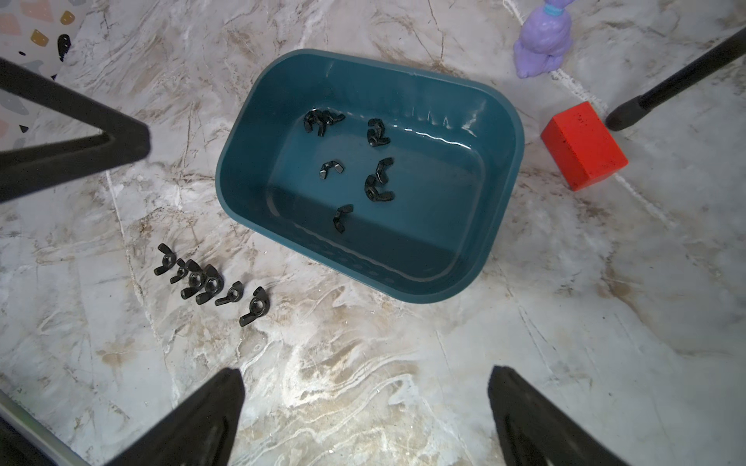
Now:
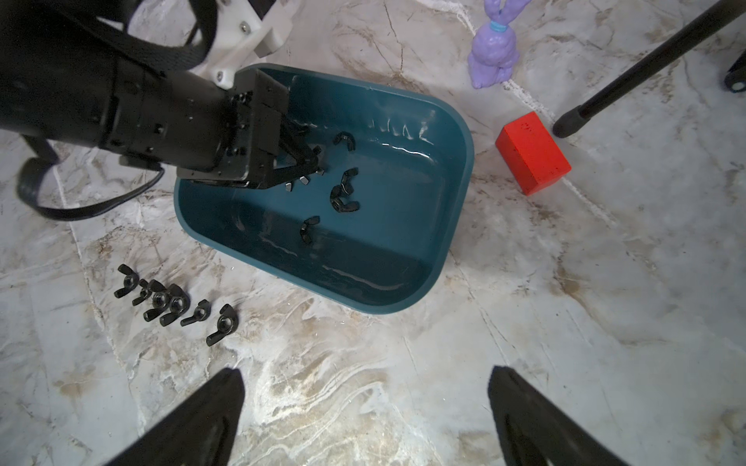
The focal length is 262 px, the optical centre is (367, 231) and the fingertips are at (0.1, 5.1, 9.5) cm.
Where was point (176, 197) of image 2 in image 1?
[218, 178]
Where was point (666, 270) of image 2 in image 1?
[732, 277]
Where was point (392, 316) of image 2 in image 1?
[424, 308]
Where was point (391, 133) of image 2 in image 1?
[429, 122]
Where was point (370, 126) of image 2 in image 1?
[408, 115]
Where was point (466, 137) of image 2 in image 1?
[516, 127]
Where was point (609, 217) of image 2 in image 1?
[667, 217]
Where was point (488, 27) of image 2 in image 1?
[542, 11]
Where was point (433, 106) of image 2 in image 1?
[481, 93]
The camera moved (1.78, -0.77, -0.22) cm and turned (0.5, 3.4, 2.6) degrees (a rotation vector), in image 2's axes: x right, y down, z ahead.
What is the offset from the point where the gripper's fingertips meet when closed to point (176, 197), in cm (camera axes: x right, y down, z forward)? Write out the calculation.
In image 1: (218, 178)
Lens distortion: small
Without the rotation = (218, 178) rotated by (-0.5, -3.4, -2.6) degrees = (195, 186)
Parallax in x = 195 − 176 = 19 px
Pixels from centre = 195 − 367 = -172 px
Depth = (focal length × move right − pixels from centre × move ahead) / parallax = (262 × 1.78 − (-172) × (-0.22)) / 19 = (466.36 − 37.84) / 19 = 428.52 / 19 = 22.6 cm
Right of the camera ≈ -16.5 cm
Down from the camera ≈ -2.7 cm
From the fingertips = (right, down, depth) − fingertips = (-16.5, -2.7, 22.6) − (0.1, 5.1, 9.5) = (-16.6, -7.8, 13.1) cm
Is that point where the fingertips would close? no
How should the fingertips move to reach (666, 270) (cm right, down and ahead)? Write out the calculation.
In image 1: (732, 277)
Lens distortion: small
Without the rotation = (732, 277) rotated by (-0.5, -3.4, -2.6) degrees = (692, 261)
Parallax in x = 692 − 666 = 26 px
Pixels from centre = 692 − 367 = 325 px
Depth = (focal length × move right − pixels from centre × move ahead) / parallax = (262 × 1.78 − 325 × (-0.22)) / 26 = (466.36 − (-71.5)) / 26 = 537.86 / 26 = 20.7 cm
Right of the camera ≈ 23.8 cm
Down from the camera ≈ 2.9 cm
From the fingertips = (right, down, depth) − fingertips = (23.8, 2.9, 20.7) − (0.1, 5.1, 9.5) = (23.7, -2.2, 11.2) cm
Is that point where the fingertips would close? no
